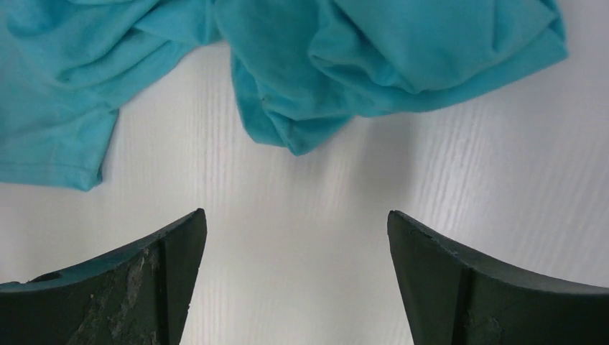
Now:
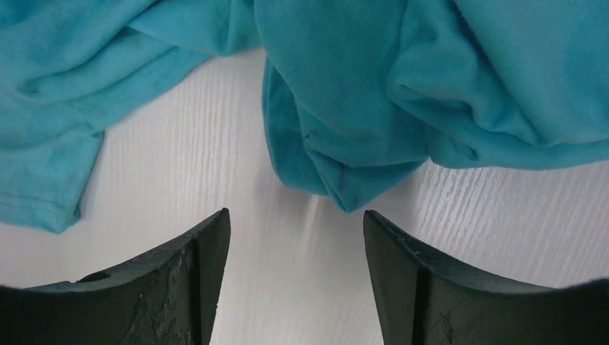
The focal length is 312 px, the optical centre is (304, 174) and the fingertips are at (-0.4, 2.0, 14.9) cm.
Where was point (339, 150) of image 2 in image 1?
[286, 108]
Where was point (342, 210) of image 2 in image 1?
[294, 155]
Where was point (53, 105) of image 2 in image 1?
[80, 90]
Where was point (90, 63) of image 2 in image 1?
[107, 56]
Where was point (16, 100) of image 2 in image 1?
[53, 87]
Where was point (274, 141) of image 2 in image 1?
[242, 106]
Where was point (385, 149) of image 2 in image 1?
[317, 105]
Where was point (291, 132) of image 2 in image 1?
[254, 98]
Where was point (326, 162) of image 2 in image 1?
[279, 118]
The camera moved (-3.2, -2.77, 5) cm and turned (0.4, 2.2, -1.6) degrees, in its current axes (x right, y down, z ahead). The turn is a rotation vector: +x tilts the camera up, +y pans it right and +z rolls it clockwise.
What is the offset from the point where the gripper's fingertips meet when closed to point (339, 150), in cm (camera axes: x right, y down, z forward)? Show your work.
Match in image 1: (286, 108)
Lens distortion: small
With the camera's turn undone = (286, 108) rotated by (-0.4, -2.2, 1.6) degrees = (276, 109)
Parallax in x = 276 - 339 = -63 px
Pixels from centre = 276 - 304 = -28 px
Depth = (focal length · move right - pixels from centre · move ahead) / parallax = (312 · (-3.2) - (-28) · 5) / (-63) = (-998.4 - (-140)) / (-63) = -858.4 / (-63) = 13.6 cm
Right of the camera = (x - centre x) · depth / focal length = (339 - 304) · 13.6 / 312 = 1.5 cm
Down from the camera = (y - centre y) · depth / focal length = (150 - 174) · 13.6 / 312 = -1.0 cm
Offset = (right, down, depth) - fingertips = (1.5, -1.0, 13.6) - (-0.4, 2.0, 14.9) = (1.9, -3.0, -1.3) cm
Between the fingers? no
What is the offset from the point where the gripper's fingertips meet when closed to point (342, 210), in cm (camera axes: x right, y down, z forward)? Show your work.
Match in image 1: (294, 155)
Lens distortion: small
With the camera's turn undone = (294, 155) rotated by (-0.4, -2.2, 1.6) degrees = (283, 157)
Parallax in x = 283 - 342 = -59 px
Pixels from centre = 283 - 304 = -21 px
Depth = (focal length · move right - pixels from centre · move ahead) / parallax = (312 · (-3.2) - (-21) · 5) / (-59) = (-998.4 - (-105)) / (-59) = -893.4 / (-59) = 15.1 cm
Right of the camera = (x - centre x) · depth / focal length = (342 - 304) · 15.1 / 312 = 1.8 cm
Down from the camera = (y - centre y) · depth / focal length = (210 - 174) · 15.1 / 312 = 1.7 cm
Offset = (right, down, depth) - fingertips = (1.8, 1.7, 15.1) - (-0.4, 2.0, 14.9) = (2.2, -0.3, 0.2) cm
Between the fingers? maybe
